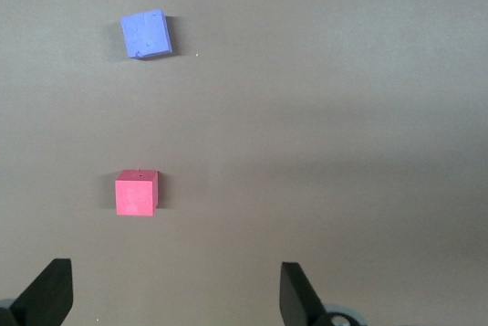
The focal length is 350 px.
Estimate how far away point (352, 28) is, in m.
0.560
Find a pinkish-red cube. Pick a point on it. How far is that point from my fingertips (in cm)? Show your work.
Where the fingertips would meet: at (176, 281), depth ≈ 16.4 cm
Pinkish-red cube: at (136, 185), depth ≈ 56.3 cm
Forward = object depth − fingertip depth = 56.3 − 16.4 = 39.9 cm
Right of the fingertips ≈ -8.9 cm
Down from the fingertips ≈ -0.2 cm
Distance = √(forward² + right² + down²) = √(39.9² + (-8.9)² + (-0.2)²) = 40.9 cm
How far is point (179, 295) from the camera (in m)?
0.666
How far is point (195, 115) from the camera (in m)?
0.595
